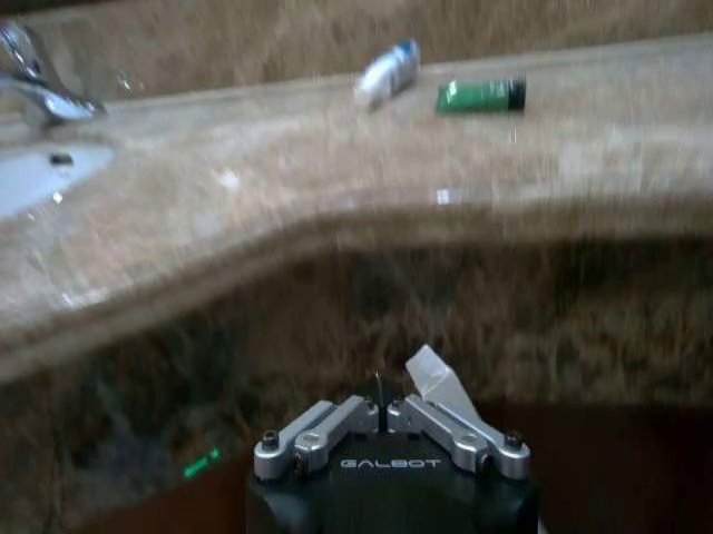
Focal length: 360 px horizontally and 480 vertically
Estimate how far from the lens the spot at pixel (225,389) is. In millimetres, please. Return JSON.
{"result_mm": 358}
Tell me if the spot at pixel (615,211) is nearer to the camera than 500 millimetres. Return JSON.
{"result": true}
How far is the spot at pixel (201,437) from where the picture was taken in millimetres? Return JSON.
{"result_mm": 374}
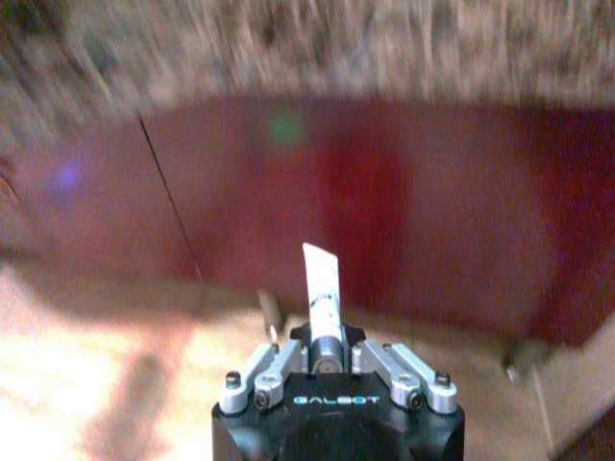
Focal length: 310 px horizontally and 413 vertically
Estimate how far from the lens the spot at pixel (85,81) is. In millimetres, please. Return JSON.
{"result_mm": 336}
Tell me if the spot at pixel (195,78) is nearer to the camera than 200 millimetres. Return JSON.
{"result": false}
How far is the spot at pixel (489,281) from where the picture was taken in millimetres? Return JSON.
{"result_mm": 507}
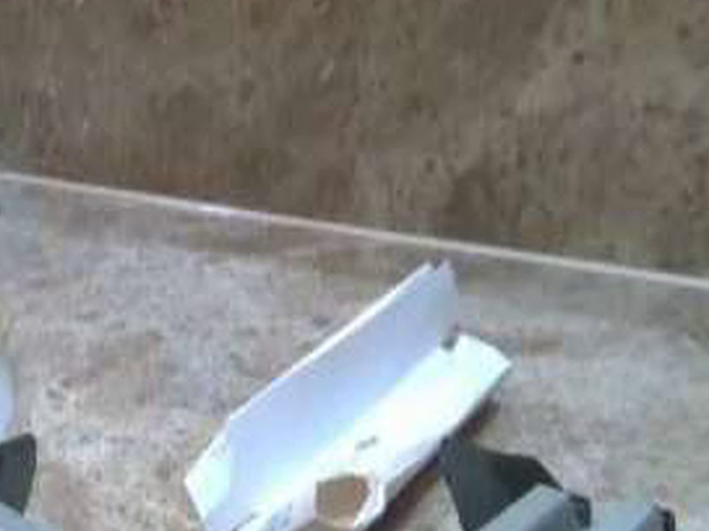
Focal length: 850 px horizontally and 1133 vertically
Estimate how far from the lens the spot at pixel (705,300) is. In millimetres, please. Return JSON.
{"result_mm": 439}
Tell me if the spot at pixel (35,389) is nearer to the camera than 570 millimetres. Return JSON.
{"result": true}
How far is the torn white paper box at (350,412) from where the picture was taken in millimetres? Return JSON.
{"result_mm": 315}
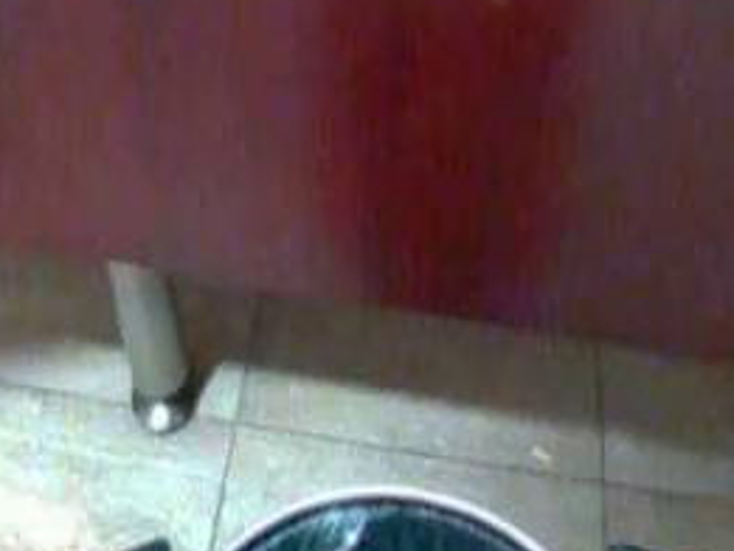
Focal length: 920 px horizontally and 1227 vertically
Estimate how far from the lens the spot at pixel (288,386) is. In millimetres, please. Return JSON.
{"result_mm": 807}
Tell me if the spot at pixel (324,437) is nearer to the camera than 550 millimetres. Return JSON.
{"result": false}
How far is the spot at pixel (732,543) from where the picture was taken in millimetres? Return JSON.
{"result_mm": 737}
